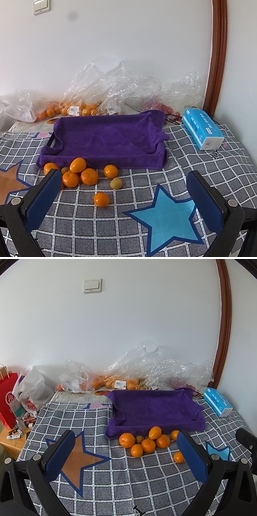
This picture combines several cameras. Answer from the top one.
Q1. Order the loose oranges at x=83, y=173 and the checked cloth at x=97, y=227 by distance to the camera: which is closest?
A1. checked cloth

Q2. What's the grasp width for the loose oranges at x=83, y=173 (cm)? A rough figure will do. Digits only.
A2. 4

